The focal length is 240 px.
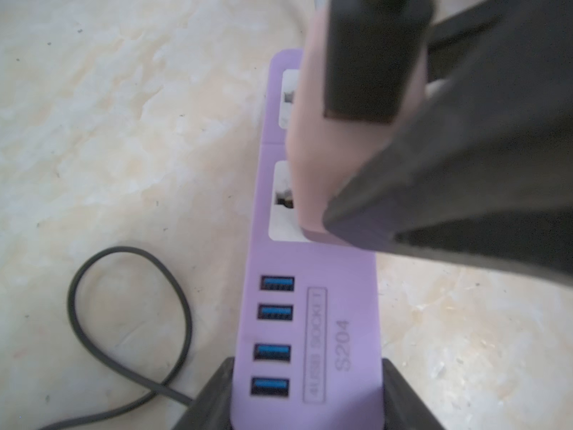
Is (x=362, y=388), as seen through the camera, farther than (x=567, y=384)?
No

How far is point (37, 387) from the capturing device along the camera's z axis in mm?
101

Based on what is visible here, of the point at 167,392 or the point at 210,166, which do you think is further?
the point at 210,166

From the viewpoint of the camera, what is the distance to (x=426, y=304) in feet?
0.346

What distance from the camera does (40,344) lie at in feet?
0.351

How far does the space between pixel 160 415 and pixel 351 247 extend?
9.8 cm

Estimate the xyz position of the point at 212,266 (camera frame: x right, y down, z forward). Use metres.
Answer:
(-0.035, 0.023, 0.116)

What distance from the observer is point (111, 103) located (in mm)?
154

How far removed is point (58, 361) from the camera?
0.104m

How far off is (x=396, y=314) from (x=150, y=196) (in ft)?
0.438

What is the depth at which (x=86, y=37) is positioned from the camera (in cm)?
17.6

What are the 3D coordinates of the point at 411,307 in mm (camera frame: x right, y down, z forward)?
(56, 39, 105)

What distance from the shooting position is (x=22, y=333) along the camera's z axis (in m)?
0.109

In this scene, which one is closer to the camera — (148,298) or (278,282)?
(278,282)

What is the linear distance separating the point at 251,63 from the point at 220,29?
0.040 meters

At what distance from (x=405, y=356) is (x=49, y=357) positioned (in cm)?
15.1

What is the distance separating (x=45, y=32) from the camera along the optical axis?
17.9 cm

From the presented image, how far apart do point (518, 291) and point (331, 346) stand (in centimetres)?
9.9

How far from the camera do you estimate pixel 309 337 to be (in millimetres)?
73

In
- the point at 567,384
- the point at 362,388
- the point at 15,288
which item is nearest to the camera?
the point at 362,388

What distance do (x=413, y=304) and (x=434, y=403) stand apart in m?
0.035

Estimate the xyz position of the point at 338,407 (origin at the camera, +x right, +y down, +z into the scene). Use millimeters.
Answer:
(15, 52, 68)

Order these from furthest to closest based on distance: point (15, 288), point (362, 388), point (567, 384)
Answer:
point (15, 288) > point (567, 384) > point (362, 388)
